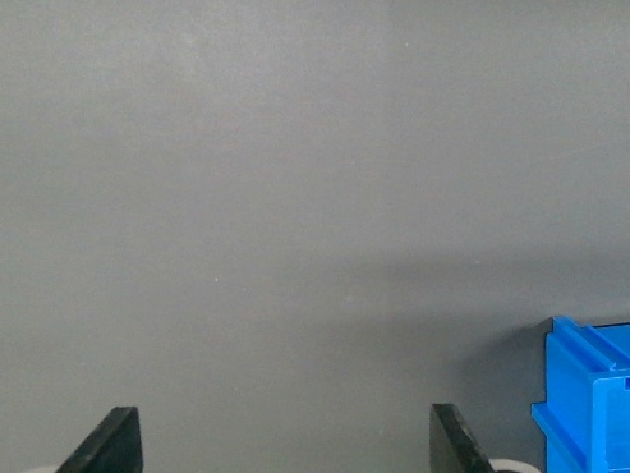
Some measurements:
(1) Need depth of point [84, 426] from the camera. Give it in cm.
Solution: 63.9 centimetres
(2) Distance of point [84, 426] relative to point [280, 62]? Give it in cm.
Solution: 52.0 centimetres
(3) Estimate the camera's range to point [366, 14]. Give it in cm.
Solution: 52.6 centimetres
(4) How far away does point [280, 62] sit from the point where this was shot? Give it in cm.
Solution: 53.8 centimetres
(5) i need the depth for point [214, 348]
Give it in cm.
Solution: 61.1 centimetres
